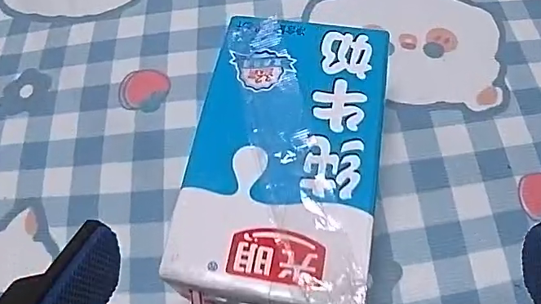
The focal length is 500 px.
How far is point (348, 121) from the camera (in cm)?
17.4
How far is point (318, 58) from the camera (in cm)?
18.9
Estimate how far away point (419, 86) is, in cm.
23.6
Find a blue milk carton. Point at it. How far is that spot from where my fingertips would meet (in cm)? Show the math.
Where the fingertips would meet: pixel (330, 227), depth ≈ 12.9 cm
Blue milk carton: pixel (270, 229), depth ≈ 15.3 cm
Forward = object depth - fingertip depth = 15.3 - 12.9 = 2.4 cm
Right of the fingertips ≈ -1.9 cm
Down from the fingertips ≈ 0.7 cm
Total distance = √(forward² + right² + down²) = √(2.4² + (-1.9)² + 0.7²) = 3.1 cm
